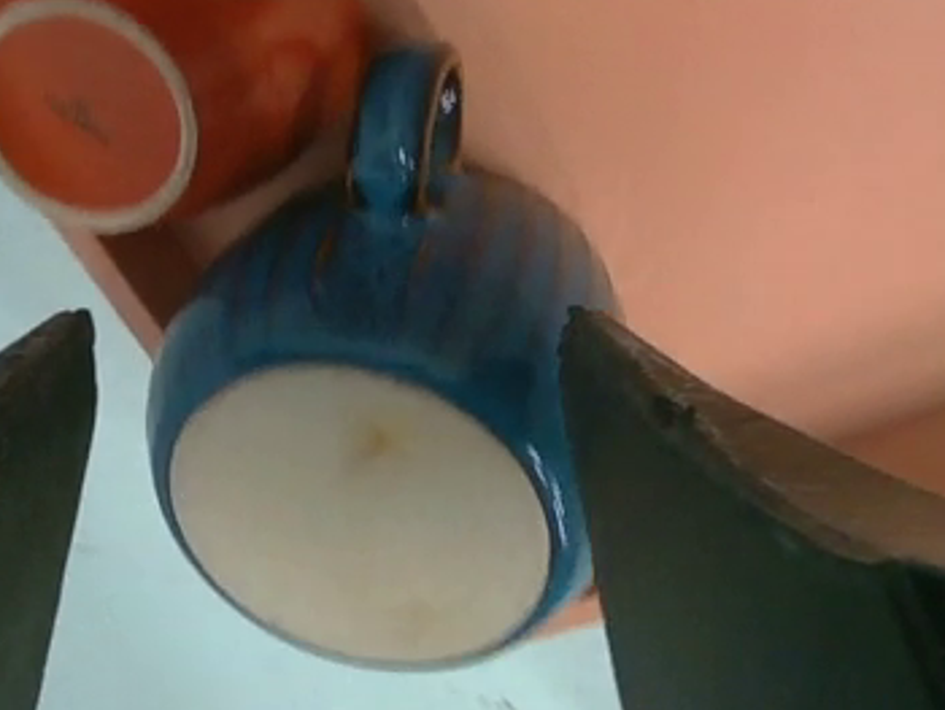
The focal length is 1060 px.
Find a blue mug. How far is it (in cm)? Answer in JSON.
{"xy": [365, 481], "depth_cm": 16.2}
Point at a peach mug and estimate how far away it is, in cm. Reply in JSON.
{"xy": [130, 103], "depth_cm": 15.7}
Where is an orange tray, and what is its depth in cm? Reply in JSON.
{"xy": [827, 14], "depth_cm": 17.9}
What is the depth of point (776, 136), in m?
0.190
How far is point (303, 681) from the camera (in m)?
0.312
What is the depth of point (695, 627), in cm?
9.2
